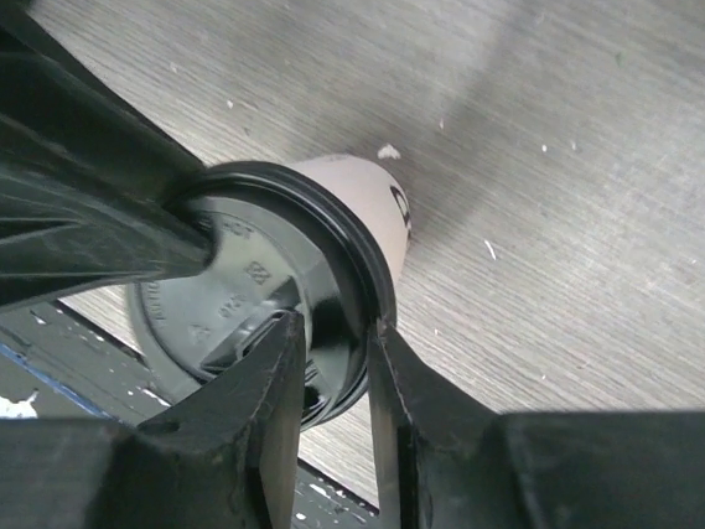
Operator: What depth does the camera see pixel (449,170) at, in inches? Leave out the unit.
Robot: 9.6
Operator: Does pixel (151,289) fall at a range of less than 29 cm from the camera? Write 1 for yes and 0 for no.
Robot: 1
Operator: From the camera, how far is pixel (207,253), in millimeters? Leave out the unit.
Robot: 157
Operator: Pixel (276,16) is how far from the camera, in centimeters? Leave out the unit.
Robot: 24.2
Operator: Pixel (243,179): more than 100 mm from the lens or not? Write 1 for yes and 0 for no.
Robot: 1
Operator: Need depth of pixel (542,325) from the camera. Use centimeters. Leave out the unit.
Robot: 25.7
